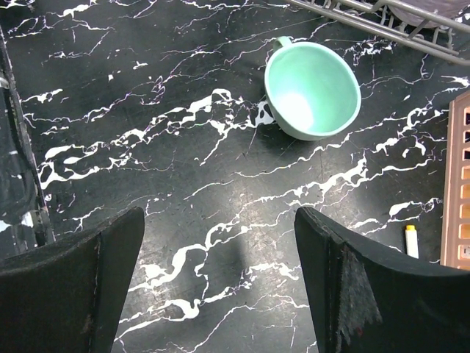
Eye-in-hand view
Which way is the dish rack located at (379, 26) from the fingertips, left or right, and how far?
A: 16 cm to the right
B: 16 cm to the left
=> A
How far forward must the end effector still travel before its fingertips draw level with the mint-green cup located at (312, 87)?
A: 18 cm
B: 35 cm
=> A
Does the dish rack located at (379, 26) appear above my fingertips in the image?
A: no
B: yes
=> B
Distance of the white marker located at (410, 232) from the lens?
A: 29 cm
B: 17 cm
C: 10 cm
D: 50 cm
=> A
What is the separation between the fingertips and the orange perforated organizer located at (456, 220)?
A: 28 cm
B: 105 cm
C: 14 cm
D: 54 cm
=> A
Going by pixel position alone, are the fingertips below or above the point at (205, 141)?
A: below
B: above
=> A
